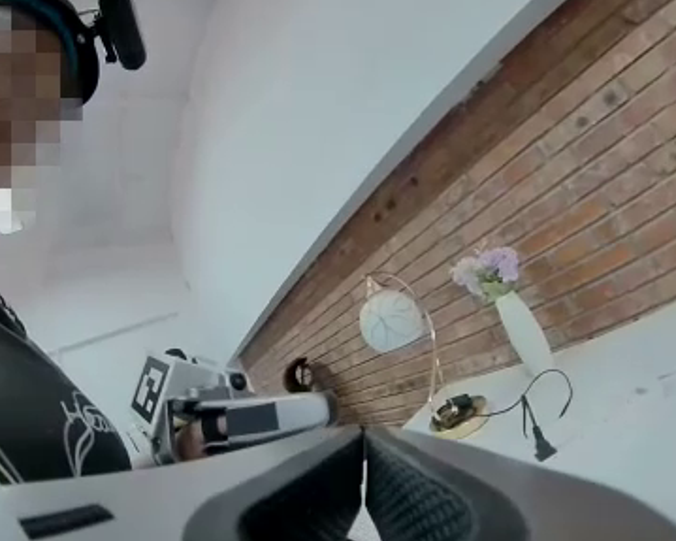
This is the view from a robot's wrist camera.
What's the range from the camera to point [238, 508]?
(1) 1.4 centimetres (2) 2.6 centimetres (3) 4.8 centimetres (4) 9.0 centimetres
(3)
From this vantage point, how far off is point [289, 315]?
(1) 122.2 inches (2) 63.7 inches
(2)
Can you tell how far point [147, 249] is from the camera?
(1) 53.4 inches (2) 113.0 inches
(2)
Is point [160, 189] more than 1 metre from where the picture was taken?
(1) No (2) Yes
(2)
